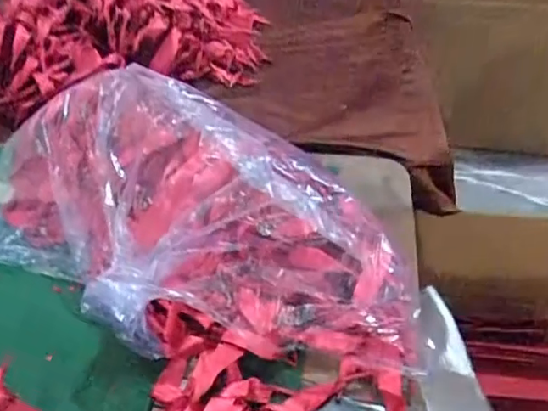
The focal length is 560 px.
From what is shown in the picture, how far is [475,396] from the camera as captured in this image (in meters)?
0.75

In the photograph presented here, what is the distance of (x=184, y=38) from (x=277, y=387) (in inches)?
25.86

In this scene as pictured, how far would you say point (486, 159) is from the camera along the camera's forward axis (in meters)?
1.48

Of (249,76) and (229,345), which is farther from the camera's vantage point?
(249,76)

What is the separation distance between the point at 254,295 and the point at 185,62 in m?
0.57

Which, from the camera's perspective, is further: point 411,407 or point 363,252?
point 363,252

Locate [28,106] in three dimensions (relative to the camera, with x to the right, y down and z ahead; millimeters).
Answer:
(-379, -153, 861)

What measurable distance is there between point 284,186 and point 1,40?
0.62m

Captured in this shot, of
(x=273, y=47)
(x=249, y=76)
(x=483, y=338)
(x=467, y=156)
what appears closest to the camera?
(x=483, y=338)

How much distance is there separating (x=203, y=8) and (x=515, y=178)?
88.6 centimetres

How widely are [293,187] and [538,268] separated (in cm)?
46.8

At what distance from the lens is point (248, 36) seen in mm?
1044

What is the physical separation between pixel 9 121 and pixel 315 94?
58.4 centimetres

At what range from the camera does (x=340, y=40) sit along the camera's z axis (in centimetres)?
106.5

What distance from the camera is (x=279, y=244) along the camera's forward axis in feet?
1.72

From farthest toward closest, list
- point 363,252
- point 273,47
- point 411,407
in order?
point 273,47
point 363,252
point 411,407

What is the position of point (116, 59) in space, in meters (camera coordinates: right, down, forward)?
(-0.255, -0.237, 0.910)

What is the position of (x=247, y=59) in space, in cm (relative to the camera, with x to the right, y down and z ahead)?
(-4.7, -25.3, 98.7)

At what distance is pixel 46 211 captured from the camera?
0.61 metres

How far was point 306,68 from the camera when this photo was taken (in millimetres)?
1089

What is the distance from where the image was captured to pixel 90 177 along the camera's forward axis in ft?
1.97

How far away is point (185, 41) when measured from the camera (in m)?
0.95

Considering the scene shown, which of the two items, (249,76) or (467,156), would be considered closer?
(249,76)
